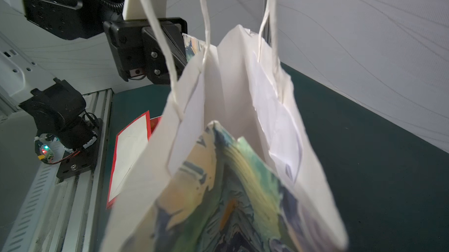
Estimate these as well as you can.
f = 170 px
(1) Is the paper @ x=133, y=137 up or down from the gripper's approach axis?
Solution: The gripper should go down.
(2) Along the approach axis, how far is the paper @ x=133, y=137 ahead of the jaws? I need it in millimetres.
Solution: Roughly 283 millimetres.
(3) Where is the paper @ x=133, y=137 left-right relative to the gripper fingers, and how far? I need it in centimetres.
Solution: It's 24.7 centimetres to the left.
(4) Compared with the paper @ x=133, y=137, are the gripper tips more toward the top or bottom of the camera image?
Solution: The gripper tips are closer to the bottom edge than the paper @ x=133, y=137.
